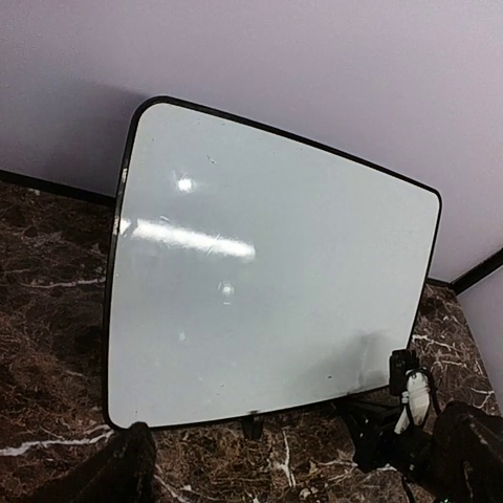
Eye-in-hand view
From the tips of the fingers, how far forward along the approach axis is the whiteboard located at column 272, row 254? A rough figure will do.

Roughly 10 in.

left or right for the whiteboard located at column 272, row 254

Left, judging by the image.

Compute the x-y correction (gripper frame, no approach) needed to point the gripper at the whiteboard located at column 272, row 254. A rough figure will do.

It's 1 in left and 2 in down.

